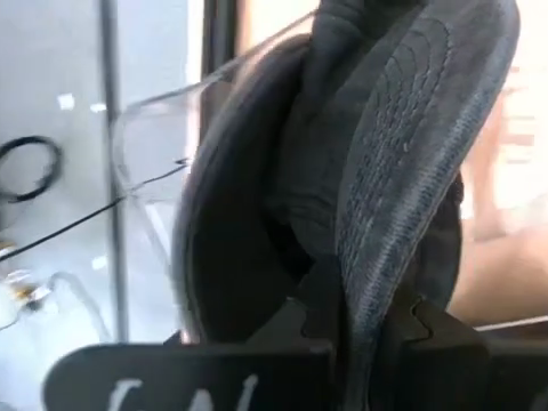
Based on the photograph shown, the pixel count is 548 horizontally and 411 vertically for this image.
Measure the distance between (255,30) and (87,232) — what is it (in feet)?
5.802

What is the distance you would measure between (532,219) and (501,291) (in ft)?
0.181

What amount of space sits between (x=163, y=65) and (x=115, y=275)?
1.008 metres

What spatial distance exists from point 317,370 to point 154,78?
148.4cm

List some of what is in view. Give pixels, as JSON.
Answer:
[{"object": "crown", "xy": [240, 228]}]

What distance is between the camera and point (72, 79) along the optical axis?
1556 mm

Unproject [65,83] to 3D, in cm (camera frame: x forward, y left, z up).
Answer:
(157.8, 83.3, 49.0)

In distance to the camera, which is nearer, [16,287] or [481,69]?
[481,69]

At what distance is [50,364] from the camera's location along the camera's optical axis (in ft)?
7.571

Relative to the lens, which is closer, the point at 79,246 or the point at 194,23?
the point at 194,23

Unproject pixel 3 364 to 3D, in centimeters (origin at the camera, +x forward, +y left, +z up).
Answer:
(253.1, 171.7, -102.2)

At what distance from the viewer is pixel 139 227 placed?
1.645 m

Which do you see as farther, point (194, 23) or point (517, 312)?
point (194, 23)

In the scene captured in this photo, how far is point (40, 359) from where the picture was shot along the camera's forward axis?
91.93 inches

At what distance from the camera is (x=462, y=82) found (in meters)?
0.073

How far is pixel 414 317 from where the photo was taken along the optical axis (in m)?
0.064

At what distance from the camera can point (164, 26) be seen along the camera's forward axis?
4.251ft

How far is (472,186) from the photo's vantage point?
0.230 metres
